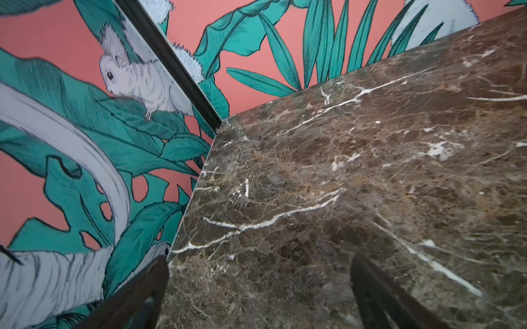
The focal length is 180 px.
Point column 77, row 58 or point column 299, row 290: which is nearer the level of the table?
point column 299, row 290
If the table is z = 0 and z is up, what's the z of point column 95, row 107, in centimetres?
about 20.5cm
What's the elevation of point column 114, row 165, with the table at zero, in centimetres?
about 12.9cm
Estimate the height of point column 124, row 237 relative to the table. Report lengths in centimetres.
about 5.1cm
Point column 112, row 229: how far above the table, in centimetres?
about 7.5cm
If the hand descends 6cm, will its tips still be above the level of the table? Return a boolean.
true
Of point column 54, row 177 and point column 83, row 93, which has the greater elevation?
point column 83, row 93
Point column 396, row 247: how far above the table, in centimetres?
about 0.0cm
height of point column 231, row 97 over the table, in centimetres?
about 3.2cm
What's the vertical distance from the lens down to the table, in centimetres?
about 22.3cm
